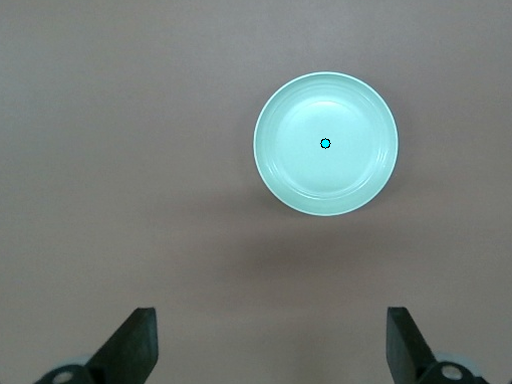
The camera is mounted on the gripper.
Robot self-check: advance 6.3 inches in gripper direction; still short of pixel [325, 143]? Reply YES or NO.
YES
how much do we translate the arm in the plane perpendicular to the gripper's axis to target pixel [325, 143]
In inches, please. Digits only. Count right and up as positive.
2.0, 2.5
